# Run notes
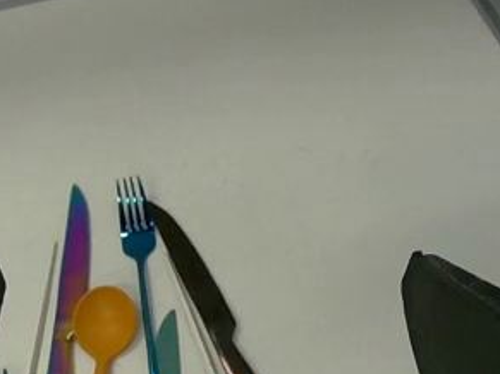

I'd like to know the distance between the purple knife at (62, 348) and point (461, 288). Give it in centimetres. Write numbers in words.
thirty-five centimetres

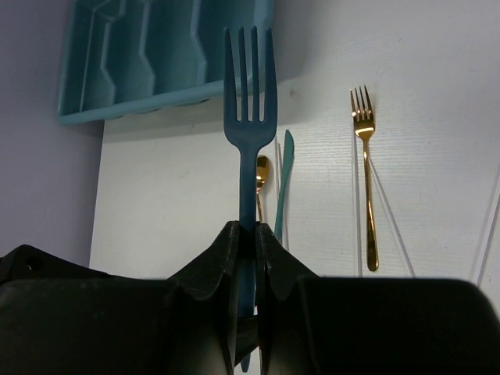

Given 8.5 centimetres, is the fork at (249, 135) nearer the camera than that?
no

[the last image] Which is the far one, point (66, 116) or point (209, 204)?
point (66, 116)

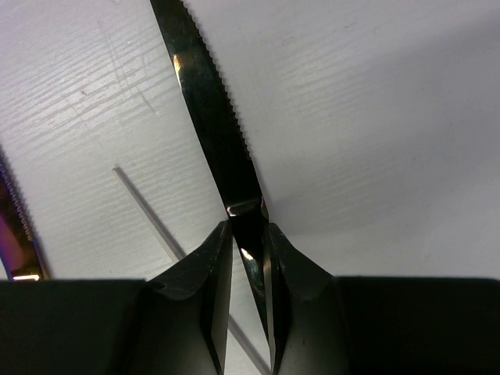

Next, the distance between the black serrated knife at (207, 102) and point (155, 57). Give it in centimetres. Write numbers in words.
three centimetres

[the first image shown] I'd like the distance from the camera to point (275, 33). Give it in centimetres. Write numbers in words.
fifty-eight centimetres

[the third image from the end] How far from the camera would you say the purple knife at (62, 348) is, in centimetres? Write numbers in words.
forty-two centimetres

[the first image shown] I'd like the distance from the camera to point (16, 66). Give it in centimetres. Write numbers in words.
fifty-eight centimetres

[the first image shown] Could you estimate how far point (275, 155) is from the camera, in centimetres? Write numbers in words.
fifty centimetres

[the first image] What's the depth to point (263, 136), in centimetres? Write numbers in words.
fifty-one centimetres

